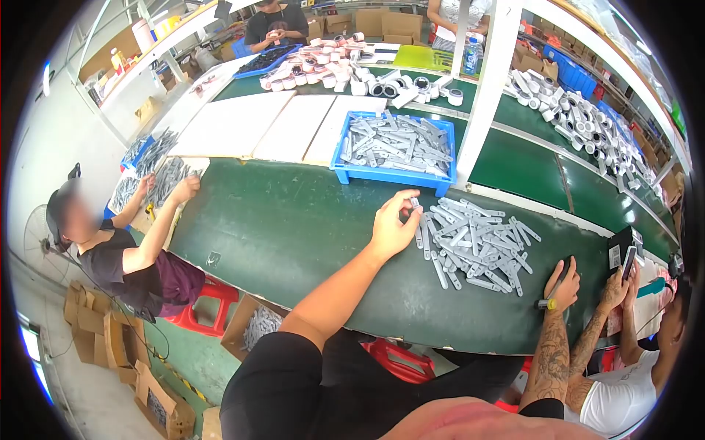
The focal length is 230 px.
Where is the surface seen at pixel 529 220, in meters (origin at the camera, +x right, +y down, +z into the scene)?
(0.493, -0.021, 0.492)

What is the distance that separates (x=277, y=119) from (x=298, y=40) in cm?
116.2

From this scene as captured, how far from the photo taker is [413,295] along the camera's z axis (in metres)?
0.47

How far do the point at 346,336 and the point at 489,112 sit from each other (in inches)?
25.11

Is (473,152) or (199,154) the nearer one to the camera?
(473,152)

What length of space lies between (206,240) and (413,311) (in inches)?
24.87

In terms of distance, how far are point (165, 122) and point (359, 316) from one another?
1.64 metres

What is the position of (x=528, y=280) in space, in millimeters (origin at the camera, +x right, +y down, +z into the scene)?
(445, 132, 436)

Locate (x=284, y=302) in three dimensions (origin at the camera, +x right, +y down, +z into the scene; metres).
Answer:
(-0.165, 0.179, 0.503)

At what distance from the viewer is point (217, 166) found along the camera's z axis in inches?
28.47

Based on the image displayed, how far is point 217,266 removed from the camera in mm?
562

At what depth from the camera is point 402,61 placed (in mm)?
938

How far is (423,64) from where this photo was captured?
968 mm

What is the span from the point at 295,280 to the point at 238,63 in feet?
5.23

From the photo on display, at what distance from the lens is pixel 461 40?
63.3 centimetres

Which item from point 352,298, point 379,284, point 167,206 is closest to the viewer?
point 352,298

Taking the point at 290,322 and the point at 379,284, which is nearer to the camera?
the point at 290,322

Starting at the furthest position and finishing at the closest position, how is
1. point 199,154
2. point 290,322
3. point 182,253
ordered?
point 199,154 → point 182,253 → point 290,322

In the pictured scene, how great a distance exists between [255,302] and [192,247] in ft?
2.10

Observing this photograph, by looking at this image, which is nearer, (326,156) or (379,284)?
(379,284)

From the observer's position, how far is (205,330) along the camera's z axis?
982mm

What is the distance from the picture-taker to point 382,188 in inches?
23.43

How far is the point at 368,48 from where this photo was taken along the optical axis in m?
0.93
